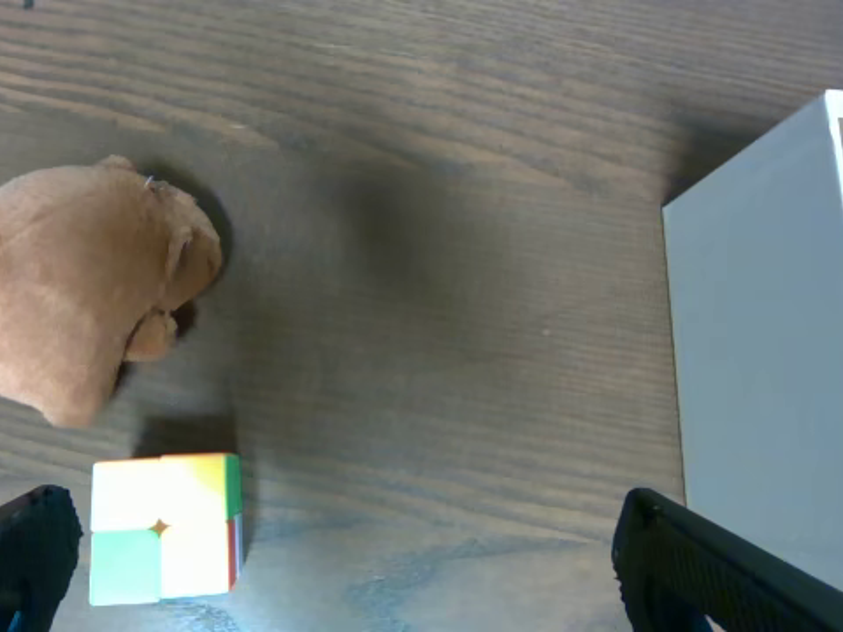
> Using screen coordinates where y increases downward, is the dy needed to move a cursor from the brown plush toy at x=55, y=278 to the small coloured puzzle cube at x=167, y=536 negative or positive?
positive
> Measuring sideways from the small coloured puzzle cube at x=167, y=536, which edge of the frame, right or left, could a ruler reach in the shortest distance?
left
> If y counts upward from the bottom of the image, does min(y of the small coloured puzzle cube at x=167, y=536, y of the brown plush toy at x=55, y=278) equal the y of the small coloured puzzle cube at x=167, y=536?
yes
